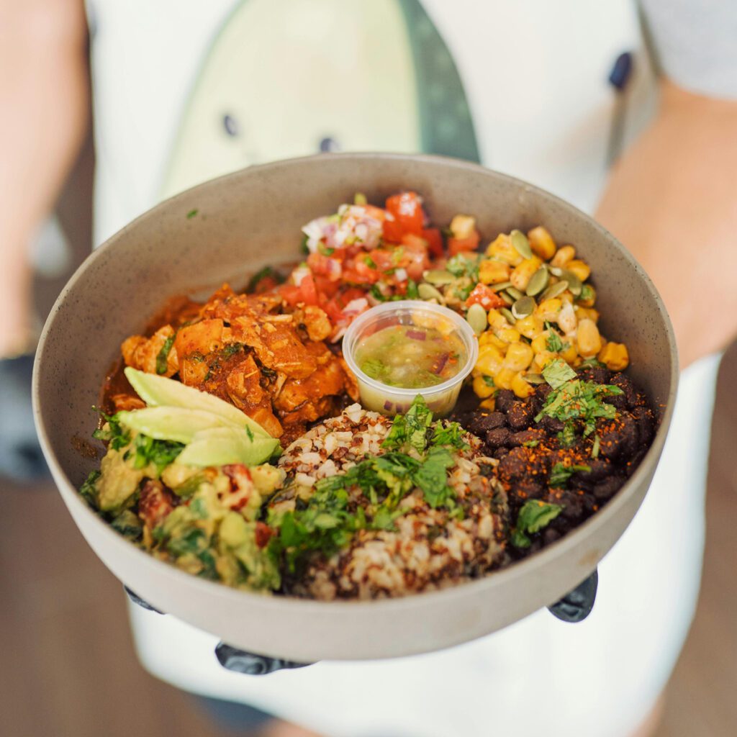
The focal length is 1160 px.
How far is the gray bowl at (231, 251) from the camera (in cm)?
54.0
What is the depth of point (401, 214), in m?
0.59
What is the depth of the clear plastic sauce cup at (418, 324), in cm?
55.7
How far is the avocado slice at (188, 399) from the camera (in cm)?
50.3
